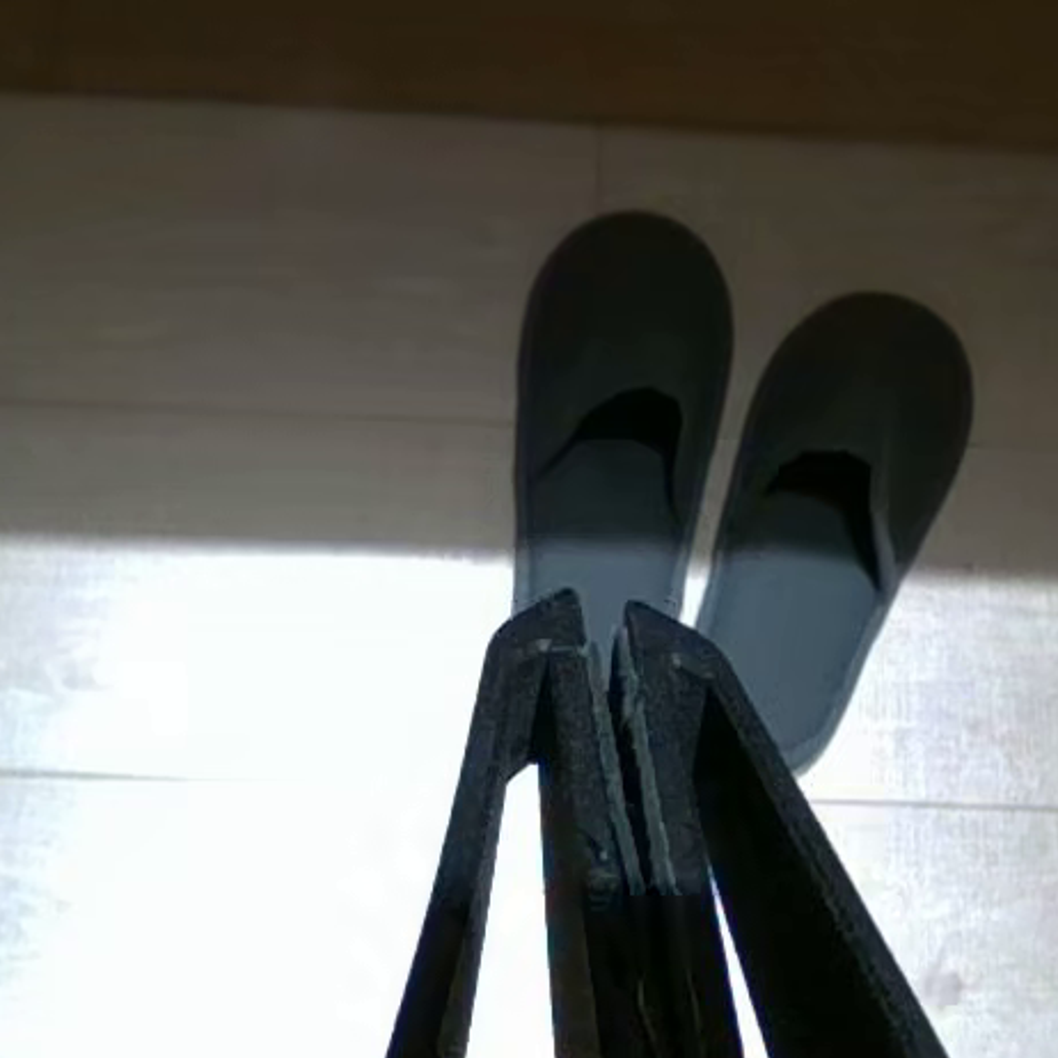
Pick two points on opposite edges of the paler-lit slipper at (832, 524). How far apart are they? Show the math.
Physical span ≈ 9.9 cm
Endpoints: (733, 479), (912, 562)
Span in pixels = √((912 - 733)² + (562 - 479)²) = 197 px
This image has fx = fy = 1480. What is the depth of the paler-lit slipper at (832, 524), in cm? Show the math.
Depth = focal length · physical span / span in pixels = 1480 · 9.9 / 197 = 74.4 cm
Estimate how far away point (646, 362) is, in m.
0.72
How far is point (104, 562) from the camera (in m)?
0.73
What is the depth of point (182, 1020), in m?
0.67
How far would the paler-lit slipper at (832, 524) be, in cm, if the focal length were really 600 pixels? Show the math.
Depth = focal length · physical span / span in pixels = 600 · 9.9 / 197 = 30.2 cm
